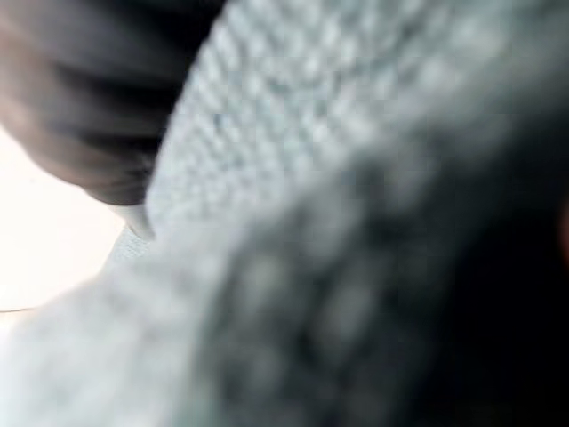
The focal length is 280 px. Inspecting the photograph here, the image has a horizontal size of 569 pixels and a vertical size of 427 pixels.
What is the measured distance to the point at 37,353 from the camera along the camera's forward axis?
0.05 m

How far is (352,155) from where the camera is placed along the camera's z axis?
61 mm

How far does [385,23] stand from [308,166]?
0.03m

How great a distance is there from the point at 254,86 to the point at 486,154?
51 mm

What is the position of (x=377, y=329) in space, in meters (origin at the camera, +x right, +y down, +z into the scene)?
(0.019, 0.019, 0.052)

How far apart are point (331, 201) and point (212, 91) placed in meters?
0.05

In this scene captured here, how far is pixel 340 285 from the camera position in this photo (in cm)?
5.6

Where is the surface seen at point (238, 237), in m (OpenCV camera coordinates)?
(-0.007, 0.002, 0.062)

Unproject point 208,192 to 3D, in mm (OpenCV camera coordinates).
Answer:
(-19, -10, 83)

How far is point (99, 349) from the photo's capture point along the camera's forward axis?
5.4 centimetres

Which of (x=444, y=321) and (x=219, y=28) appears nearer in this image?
(x=444, y=321)

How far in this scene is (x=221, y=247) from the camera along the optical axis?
61 millimetres

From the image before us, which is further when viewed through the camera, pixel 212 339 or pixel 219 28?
pixel 219 28

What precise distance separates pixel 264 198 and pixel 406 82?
39 millimetres

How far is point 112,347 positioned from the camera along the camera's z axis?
2.13 inches

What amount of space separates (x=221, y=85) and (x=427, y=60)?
49mm

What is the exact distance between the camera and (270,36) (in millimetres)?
64

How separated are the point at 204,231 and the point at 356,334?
38 millimetres

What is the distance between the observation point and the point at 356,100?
0.06 meters

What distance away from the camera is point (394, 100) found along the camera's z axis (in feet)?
0.20
